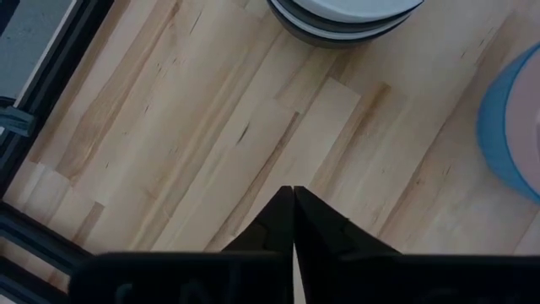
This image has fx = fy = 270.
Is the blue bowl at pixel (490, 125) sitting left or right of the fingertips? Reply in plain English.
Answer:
In the photo, the blue bowl at pixel (490, 125) is found to the right of the gripper.
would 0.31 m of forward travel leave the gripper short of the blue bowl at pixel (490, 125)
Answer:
No
